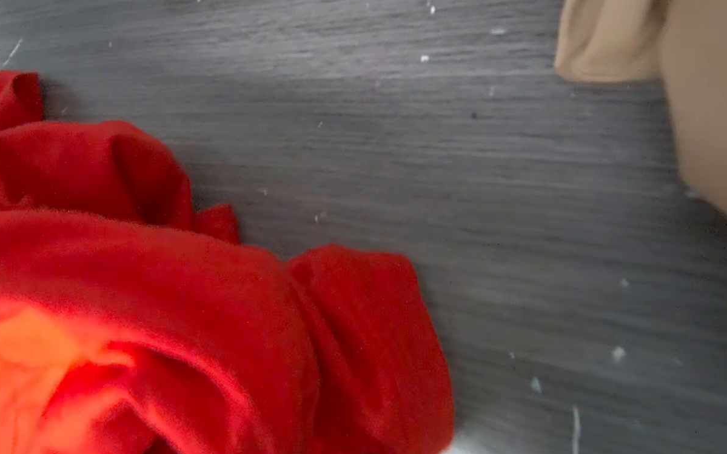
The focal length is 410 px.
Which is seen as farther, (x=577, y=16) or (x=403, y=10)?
(x=403, y=10)

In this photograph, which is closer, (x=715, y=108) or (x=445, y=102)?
(x=715, y=108)

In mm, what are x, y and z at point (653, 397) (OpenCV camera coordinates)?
(72, 41, 113)

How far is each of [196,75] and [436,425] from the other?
5.96 inches

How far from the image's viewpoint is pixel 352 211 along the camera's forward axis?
14.0 cm

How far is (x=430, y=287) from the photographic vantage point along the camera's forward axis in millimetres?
131

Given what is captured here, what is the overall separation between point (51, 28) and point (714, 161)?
272mm

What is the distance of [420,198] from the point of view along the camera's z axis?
0.133 metres

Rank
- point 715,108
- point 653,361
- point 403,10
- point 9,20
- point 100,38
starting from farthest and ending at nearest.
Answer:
point 9,20, point 100,38, point 403,10, point 653,361, point 715,108

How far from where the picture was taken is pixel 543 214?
123mm

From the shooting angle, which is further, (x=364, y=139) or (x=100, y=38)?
(x=100, y=38)

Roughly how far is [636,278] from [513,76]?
0.199 ft

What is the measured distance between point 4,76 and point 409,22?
0.698 feet

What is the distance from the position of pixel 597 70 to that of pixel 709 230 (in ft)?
0.149

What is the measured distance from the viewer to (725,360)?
110mm

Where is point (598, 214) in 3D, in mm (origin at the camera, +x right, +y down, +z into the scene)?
(61, -3, 119)

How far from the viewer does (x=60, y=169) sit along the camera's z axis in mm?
120

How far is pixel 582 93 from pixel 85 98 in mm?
209

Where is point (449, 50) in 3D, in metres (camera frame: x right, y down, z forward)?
(0.025, -0.051, 0.133)

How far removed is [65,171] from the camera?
0.120 m

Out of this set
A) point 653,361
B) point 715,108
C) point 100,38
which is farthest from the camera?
point 100,38

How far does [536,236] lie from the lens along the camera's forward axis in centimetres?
12.3

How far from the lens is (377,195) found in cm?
13.8
